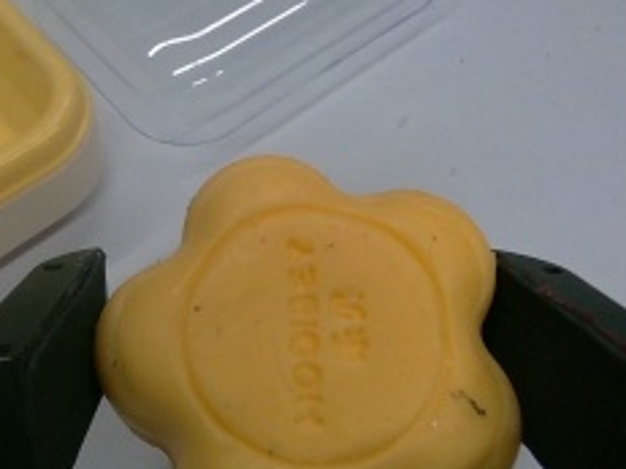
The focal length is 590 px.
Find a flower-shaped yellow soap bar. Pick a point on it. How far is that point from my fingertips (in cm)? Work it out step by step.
Where the fingertips would meet: at (286, 294), depth ≈ 11.4 cm
Flower-shaped yellow soap bar: at (302, 370), depth ≈ 7.4 cm
Ahead = object depth - fingertip depth = 7.4 - 11.4 = -4.0 cm
Right of the fingertips ≈ -0.1 cm
Down from the fingertips ≈ 0.7 cm
Straight-line distance = sqrt(ahead^2 + right^2 + down^2) = sqrt((-4.0)^2 + (-0.1)^2 + 0.7^2) = 4.1 cm
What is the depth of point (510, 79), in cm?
19.3
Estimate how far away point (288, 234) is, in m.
0.08
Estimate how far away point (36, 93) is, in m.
0.15
